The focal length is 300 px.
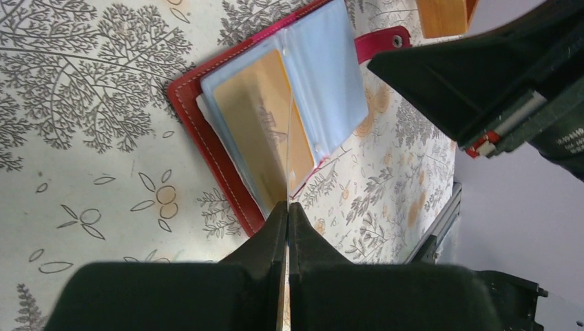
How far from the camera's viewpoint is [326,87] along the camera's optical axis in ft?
0.677

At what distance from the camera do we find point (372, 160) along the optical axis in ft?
0.994

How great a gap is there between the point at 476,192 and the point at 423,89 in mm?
561

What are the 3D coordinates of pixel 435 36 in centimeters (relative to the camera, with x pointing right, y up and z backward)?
(17.3, 16.1, -35.8)

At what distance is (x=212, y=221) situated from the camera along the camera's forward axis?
6.41 inches

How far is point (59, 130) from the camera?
10.6cm

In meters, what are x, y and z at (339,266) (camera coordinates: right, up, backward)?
(0.005, -0.011, -0.034)

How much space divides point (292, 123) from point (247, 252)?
11.7cm

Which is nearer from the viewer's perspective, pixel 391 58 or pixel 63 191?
pixel 63 191

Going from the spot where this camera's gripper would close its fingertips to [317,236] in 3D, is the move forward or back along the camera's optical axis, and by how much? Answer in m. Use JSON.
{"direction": "back", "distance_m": 0.053}

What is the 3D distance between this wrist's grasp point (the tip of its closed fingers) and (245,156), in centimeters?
3.7

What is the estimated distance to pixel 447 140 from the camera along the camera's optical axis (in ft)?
1.706

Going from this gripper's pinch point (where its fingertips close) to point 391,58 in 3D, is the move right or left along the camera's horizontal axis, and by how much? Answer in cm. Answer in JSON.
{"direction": "right", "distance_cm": 7.0}

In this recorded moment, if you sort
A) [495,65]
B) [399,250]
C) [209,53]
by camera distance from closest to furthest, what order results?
[209,53]
[495,65]
[399,250]

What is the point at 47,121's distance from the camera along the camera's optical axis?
0.337 feet

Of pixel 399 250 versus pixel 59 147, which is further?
pixel 399 250

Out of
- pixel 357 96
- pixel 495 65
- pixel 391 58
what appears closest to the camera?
pixel 495 65

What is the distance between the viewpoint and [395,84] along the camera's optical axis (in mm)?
209

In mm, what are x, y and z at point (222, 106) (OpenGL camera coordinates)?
(-35, 30, -145)

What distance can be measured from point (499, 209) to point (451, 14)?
1.582ft

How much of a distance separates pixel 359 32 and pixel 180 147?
187mm

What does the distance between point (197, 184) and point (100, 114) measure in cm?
5.4

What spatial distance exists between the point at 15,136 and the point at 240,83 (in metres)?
0.091

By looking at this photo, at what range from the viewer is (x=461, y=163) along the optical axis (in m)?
0.651

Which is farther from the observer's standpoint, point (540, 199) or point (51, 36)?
point (540, 199)

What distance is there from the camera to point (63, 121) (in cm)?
10.6

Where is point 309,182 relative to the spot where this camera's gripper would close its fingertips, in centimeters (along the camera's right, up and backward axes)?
(1.4, 0.8, -7.7)
